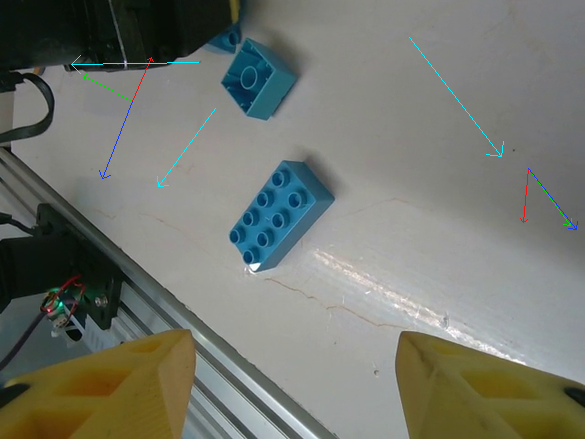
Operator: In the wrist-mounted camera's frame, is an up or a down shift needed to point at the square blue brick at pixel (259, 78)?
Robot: Move the hand up.
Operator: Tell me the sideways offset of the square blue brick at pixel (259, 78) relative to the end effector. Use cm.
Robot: Looks like 2.1 cm to the left.
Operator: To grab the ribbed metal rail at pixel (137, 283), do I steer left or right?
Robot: Left, that's it.
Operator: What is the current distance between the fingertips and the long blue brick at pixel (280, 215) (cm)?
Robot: It's 10.8 cm.
